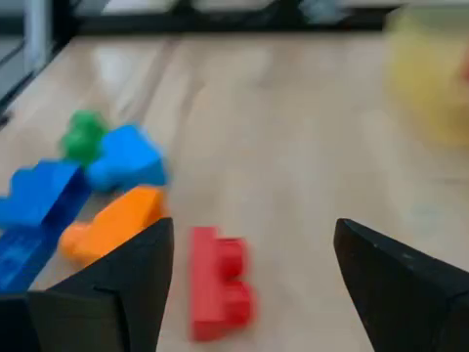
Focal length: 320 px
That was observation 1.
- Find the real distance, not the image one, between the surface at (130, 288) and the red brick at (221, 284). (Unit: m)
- The real-world distance between the surface at (130, 288) and the red brick at (221, 284) is approximately 0.126 m.
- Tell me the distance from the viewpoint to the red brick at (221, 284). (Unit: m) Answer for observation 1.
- From where the picture was taken, the red brick at (221, 284) is about 0.186 m away.
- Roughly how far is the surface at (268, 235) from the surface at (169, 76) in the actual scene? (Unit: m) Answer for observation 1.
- The surface at (268, 235) and the surface at (169, 76) are 0.274 m apart.
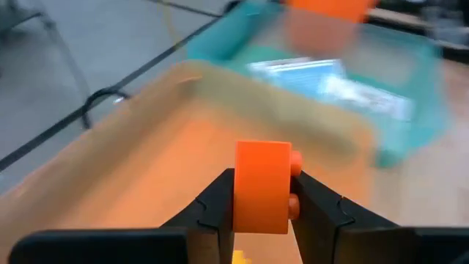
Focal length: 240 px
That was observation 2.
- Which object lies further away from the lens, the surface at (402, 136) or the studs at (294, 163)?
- In this photo, of the surface at (402, 136) and the studs at (294, 163), the more distant one is the surface at (402, 136).
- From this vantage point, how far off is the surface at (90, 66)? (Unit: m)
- The range from the camera to the surface at (90, 66) is 1.717 m.
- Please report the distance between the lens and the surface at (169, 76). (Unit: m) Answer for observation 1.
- The depth at the surface at (169, 76) is 0.419 m.
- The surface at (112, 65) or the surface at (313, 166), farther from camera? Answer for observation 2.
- Of the surface at (112, 65) and the surface at (313, 166), the one with the larger depth is the surface at (112, 65).
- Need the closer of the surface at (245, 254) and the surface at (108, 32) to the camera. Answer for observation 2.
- In the comparison between the surface at (245, 254) and the surface at (108, 32), the closer to the camera is the surface at (245, 254).
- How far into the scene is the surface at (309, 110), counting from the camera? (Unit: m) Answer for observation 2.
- The surface at (309, 110) sits 0.209 m from the camera.
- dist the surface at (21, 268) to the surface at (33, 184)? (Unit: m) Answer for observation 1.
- Measured in 3D, the distance from the surface at (21, 268) to the surface at (33, 184) is 0.068 m.
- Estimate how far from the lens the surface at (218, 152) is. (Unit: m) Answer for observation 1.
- The camera is separated from the surface at (218, 152) by 0.310 m.
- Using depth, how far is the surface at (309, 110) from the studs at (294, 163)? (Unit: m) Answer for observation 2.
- The straight-line distance between the surface at (309, 110) and the studs at (294, 163) is 0.134 m.
